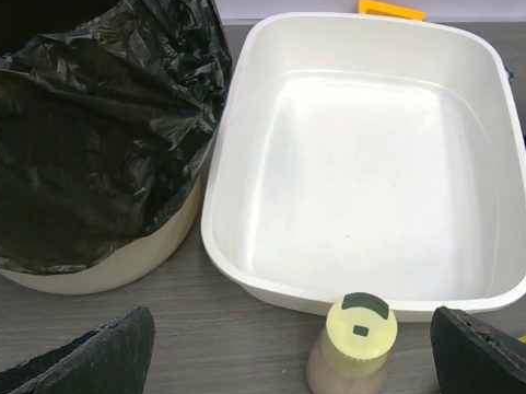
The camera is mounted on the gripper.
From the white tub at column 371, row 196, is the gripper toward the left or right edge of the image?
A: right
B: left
B: left

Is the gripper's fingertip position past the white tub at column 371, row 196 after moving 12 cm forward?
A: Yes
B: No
B: No

